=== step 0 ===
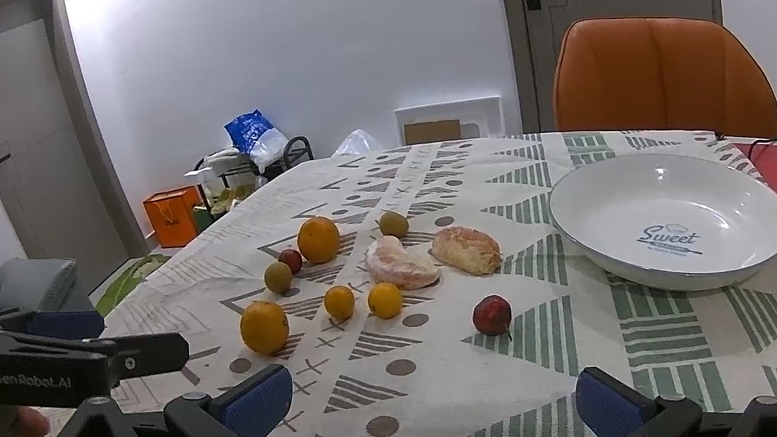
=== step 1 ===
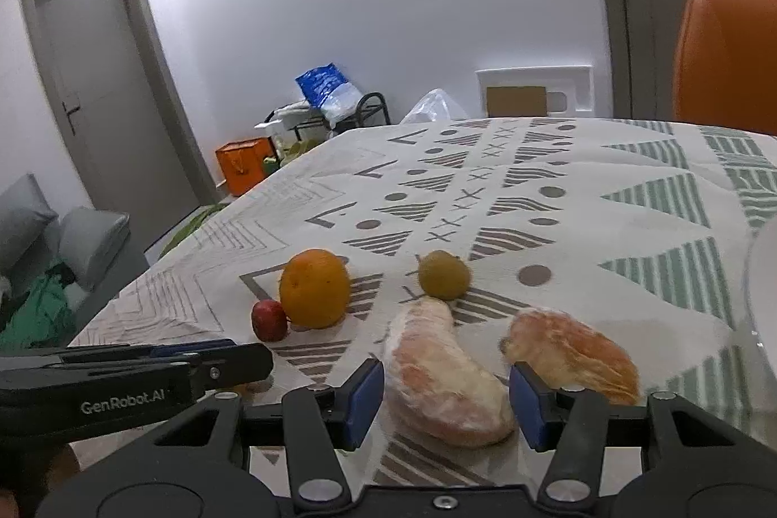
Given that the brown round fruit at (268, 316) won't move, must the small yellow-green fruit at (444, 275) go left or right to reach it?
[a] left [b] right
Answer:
a
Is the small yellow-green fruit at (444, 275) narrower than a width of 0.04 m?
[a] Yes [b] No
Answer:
a
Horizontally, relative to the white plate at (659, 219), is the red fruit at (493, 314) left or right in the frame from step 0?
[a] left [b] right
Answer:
a
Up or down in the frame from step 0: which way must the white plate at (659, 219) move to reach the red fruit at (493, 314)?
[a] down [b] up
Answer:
a
